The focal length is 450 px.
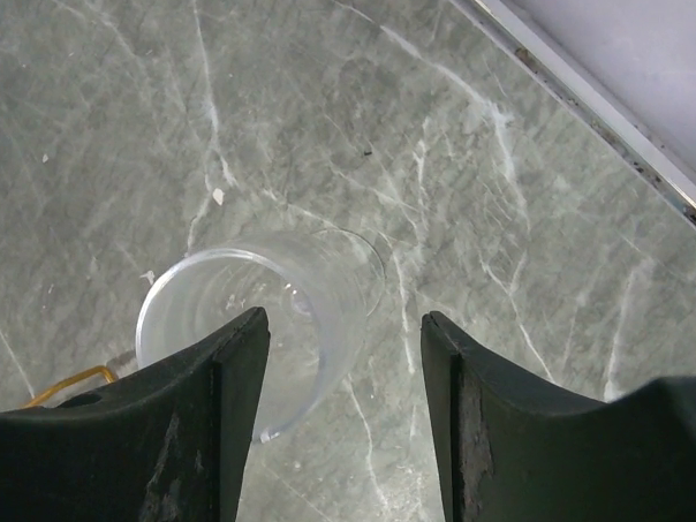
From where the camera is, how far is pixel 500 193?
0.29 metres

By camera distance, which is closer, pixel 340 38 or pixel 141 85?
pixel 340 38

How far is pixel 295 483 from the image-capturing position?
0.32m

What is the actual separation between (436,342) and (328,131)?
21.1cm

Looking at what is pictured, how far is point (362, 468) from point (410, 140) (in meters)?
0.23

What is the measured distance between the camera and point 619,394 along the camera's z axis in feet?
0.94

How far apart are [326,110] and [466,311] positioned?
16.2cm

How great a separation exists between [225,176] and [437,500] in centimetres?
26.7

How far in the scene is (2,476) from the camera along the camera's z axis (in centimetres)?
4.2

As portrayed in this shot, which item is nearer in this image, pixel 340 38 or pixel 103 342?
pixel 340 38

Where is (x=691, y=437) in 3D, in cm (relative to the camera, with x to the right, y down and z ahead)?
(2.8, 1.5, 3.6)

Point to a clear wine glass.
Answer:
(273, 324)

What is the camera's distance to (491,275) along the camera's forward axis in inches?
11.53

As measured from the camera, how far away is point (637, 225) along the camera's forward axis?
0.28 meters

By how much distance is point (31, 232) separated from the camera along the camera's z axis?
1.107 feet

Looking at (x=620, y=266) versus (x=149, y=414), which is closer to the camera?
(x=149, y=414)

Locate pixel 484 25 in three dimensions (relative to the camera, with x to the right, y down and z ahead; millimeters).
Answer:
(87, -149, 284)

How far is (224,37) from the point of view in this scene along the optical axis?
12.05 inches
